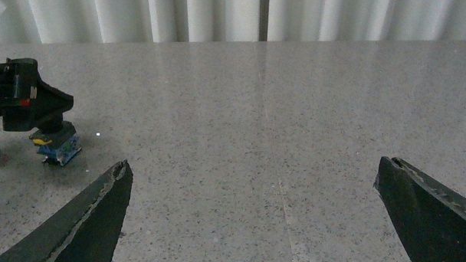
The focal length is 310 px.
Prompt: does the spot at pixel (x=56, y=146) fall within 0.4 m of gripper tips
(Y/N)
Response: Y

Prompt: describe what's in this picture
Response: Two dark gripper jaws reach in from the lower corners over a speckled grey surface, with a black object with small red and blue parts at the left edge and a pale pleated curtain along the top.

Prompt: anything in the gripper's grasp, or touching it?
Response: No, there's nothing between the jaws and they don't appear to be touching anything.

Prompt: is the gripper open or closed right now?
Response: It's open, with a wide gap between the two jaws.

